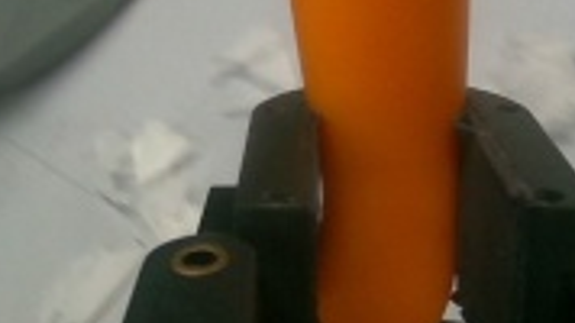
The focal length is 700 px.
The range from the camera to the spot at pixel (373, 192) is 94 mm.
From the look of it, the spot at pixel (437, 153) is 94 mm from the camera.
In the depth comparison of the spot at pixel (557, 130) and the spot at pixel (392, 295), the closer one is the spot at pixel (392, 295).
The distance from the camera to the spot at pixel (69, 82) is 433 mm.
From where the picture was taken, the spot at pixel (440, 117) is about 92 mm away.
